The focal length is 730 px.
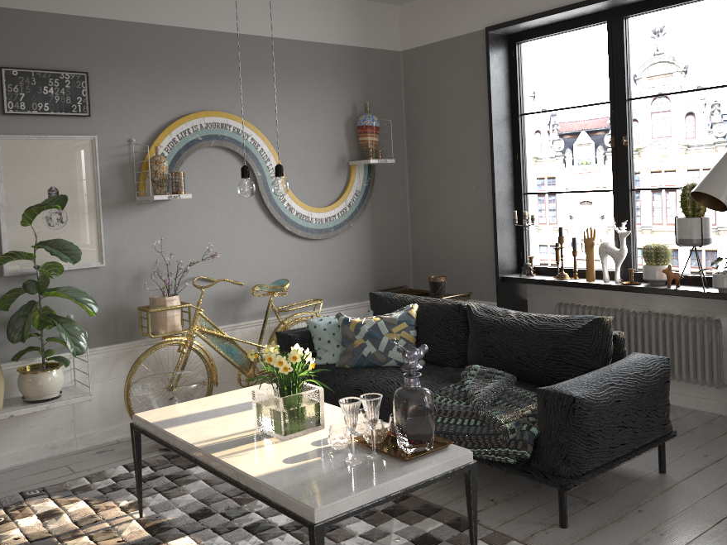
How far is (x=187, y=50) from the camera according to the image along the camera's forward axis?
15.7ft

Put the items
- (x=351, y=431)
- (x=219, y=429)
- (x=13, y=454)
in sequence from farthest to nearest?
1. (x=13, y=454)
2. (x=219, y=429)
3. (x=351, y=431)

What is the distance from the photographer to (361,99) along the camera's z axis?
5.76 meters

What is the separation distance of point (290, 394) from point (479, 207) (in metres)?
2.92

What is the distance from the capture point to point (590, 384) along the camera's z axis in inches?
128

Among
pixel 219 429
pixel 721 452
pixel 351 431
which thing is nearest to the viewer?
pixel 351 431

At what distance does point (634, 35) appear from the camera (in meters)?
36.8

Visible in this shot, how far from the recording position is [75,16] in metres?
4.33

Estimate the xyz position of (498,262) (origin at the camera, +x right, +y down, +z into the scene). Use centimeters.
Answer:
(99, -8, 540)

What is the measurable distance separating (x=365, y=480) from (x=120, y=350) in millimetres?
2643

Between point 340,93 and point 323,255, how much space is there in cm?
127

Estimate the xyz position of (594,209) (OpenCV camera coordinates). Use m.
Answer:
(12.62, -3.45, 39.94)

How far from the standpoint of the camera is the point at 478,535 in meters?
3.13

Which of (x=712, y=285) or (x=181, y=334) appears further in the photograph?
(x=181, y=334)

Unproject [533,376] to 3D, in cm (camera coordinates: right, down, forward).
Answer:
(88, 54, 386)

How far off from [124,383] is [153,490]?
3.58ft

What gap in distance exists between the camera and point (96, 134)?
4454 millimetres

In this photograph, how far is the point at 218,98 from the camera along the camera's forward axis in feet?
16.3

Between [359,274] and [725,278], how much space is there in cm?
268

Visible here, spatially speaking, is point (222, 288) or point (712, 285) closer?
point (712, 285)

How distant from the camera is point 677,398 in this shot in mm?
4771

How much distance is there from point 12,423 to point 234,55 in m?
2.73

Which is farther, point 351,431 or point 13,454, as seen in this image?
point 13,454
